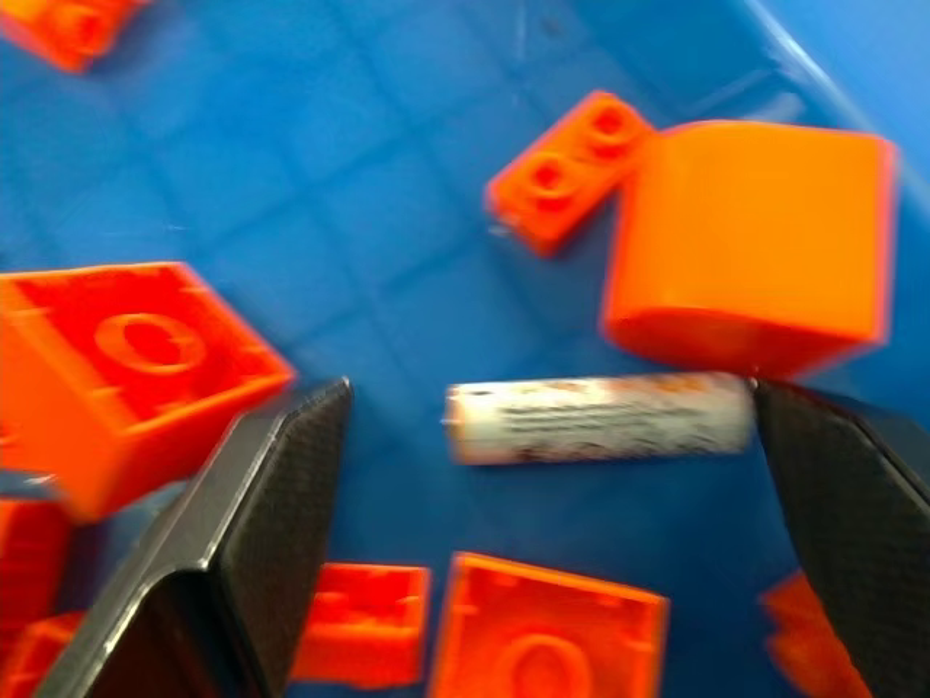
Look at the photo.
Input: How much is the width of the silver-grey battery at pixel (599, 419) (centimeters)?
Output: approx. 1.4 centimeters
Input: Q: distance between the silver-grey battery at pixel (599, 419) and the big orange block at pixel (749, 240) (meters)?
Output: approx. 0.036 meters
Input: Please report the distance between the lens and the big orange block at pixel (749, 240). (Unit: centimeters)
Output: approx. 8.2 centimeters
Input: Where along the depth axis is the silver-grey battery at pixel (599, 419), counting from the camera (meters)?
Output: approx. 0.095 meters
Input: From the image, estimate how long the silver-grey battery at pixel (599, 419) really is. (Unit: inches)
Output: approx. 2.0 inches
